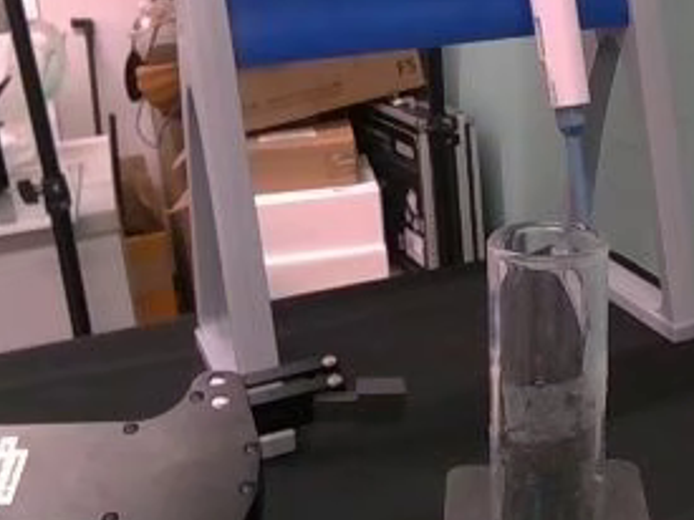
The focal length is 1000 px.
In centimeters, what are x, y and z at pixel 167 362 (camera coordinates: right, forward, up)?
(-11.6, 69.1, -6.6)

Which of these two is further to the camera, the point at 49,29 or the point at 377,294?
the point at 49,29

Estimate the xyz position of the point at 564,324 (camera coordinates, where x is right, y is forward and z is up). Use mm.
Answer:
(32, 144, -9)

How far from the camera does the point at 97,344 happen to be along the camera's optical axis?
2.373ft

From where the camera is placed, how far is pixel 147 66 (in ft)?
7.043

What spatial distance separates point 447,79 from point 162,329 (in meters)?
1.244

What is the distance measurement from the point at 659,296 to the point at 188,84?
1.153 feet

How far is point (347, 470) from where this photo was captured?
0.553m

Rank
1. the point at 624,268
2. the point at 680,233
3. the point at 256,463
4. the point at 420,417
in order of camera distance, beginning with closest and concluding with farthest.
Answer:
1. the point at 256,463
2. the point at 420,417
3. the point at 680,233
4. the point at 624,268

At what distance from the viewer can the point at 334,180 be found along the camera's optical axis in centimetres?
179.2

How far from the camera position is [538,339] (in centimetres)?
14.6

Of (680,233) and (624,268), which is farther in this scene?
(624,268)

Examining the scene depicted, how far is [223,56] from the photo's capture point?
21.13 inches

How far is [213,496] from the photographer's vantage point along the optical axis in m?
0.340

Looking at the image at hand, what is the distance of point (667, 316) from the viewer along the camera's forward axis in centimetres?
64.9

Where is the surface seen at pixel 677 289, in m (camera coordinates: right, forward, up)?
(0.219, 0.643, -0.020)

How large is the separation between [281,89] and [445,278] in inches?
43.78

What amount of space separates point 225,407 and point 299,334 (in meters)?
0.353

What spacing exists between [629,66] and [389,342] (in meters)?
0.247

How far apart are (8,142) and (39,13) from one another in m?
1.246

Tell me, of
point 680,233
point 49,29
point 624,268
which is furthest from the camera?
point 49,29

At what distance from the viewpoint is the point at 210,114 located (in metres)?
0.536
